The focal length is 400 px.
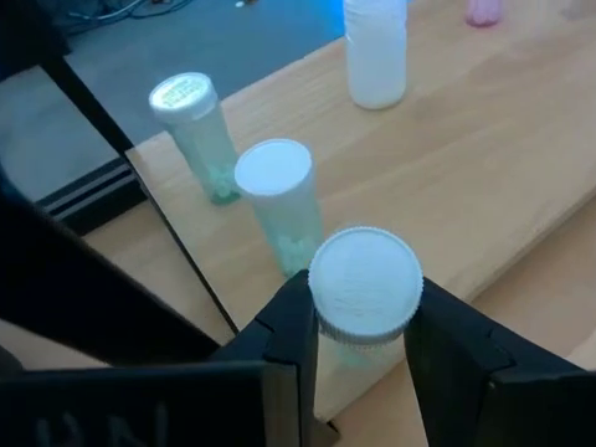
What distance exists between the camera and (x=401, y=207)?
19.0cm

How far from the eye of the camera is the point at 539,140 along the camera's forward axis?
19.8cm

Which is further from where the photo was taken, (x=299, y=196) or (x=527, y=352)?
(x=299, y=196)

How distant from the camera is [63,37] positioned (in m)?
2.406

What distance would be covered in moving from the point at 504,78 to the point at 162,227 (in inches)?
9.16

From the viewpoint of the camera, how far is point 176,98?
0.172 meters

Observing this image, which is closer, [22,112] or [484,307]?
[484,307]

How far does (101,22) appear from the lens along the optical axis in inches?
98.96

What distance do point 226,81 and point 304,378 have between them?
2.011 metres

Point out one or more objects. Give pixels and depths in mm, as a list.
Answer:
- white cap (360,284): 92 mm
- white bottle (376,56): 215 mm

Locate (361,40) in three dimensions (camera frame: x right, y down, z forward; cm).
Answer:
(3.4, -9.6, 21.0)

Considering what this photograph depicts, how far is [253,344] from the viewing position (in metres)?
0.068

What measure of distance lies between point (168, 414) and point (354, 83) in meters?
0.225

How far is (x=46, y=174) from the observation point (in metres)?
1.745

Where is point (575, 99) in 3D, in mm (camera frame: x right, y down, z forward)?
(154, -69, 210)

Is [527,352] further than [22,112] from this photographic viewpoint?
No

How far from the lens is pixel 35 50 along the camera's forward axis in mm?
221

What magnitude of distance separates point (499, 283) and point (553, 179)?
5.9 centimetres
